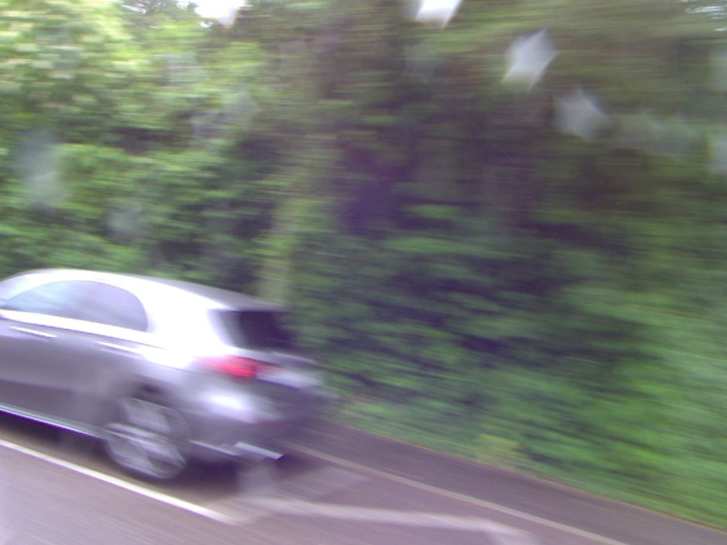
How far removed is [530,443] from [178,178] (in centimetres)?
631

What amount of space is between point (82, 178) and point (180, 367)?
281 inches

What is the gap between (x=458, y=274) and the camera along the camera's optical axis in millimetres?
7777

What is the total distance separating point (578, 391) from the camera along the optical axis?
7.08m

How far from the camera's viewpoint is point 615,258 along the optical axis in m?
8.84

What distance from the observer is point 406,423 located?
7.77 m

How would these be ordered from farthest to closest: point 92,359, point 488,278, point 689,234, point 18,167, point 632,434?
point 18,167 > point 488,278 > point 689,234 > point 632,434 > point 92,359

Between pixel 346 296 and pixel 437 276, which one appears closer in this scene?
pixel 437 276

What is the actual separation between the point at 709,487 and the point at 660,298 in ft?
6.08

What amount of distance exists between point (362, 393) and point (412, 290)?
147 cm

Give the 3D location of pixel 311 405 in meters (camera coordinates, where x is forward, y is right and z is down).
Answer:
(5.37, -0.43, 1.06)

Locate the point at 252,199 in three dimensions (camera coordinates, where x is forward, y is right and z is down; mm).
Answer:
(9867, -1654, -1044)

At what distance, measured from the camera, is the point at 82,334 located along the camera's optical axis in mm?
5110

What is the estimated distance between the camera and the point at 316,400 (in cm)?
557

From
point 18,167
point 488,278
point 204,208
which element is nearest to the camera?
point 488,278

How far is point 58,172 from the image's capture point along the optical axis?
35.0ft

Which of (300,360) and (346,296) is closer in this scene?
(300,360)

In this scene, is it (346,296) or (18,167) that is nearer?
(346,296)

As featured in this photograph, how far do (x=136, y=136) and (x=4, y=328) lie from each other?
818cm

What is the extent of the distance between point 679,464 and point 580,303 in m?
1.85

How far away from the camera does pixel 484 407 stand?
8.11 meters

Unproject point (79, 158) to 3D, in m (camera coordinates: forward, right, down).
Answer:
(10.19, -4.38, -1.68)

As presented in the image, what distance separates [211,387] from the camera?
4.64 m
